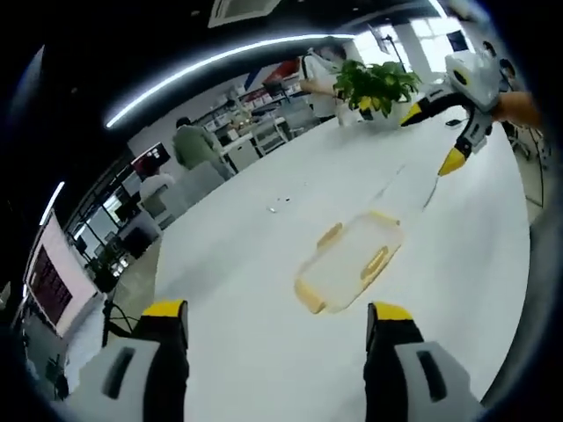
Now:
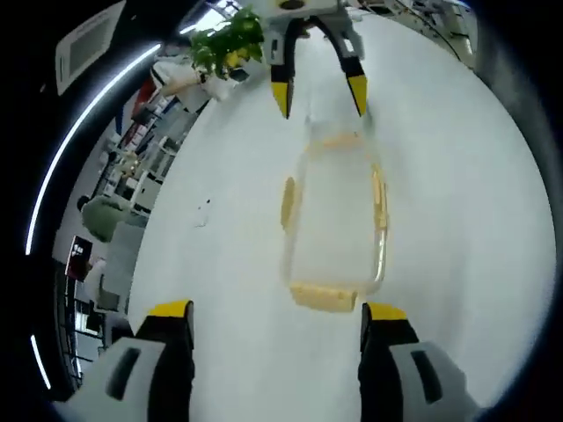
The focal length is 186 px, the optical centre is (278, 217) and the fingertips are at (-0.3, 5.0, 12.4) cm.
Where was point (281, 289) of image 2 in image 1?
[290, 281]
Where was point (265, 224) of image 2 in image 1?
[310, 238]
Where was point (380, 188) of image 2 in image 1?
[379, 262]
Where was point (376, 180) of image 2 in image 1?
[379, 256]
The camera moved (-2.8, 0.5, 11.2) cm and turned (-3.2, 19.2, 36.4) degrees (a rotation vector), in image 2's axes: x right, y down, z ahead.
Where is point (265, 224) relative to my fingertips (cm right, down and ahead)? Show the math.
Same point in image 1: (310, 238)
Lens distortion: too large to triangulate
Depth by eye ≈ 24.9 cm
Right of the camera = (x − centre x) × depth ÷ focal length = (265 − 278) × 24.9 ÷ 186 = -1.7 cm
Down from the camera = (y − centre y) × depth ÷ focal length = (224 − 217) × 24.9 ÷ 186 = 0.9 cm
Offset = (right, down, depth) − fingertips = (-1.7, 0.9, 24.9) − (-0.3, 5.0, 12.4) = (-1.4, -4.1, 12.5) cm
If I closed now, would that point be between the fingertips? no
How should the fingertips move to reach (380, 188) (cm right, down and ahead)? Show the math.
Same point in image 1: (379, 262)
Lens distortion: too large to triangulate
Depth by eye ≈ 16.3 cm
Right of the camera ≈ 10.1 cm
Down from the camera ≈ -2.9 cm
Offset = (right, down, depth) − fingertips = (10.1, -2.9, 16.3) − (-0.3, 5.0, 12.4) = (10.4, -7.9, 3.9) cm
If I closed now, would that point be between the fingertips? no
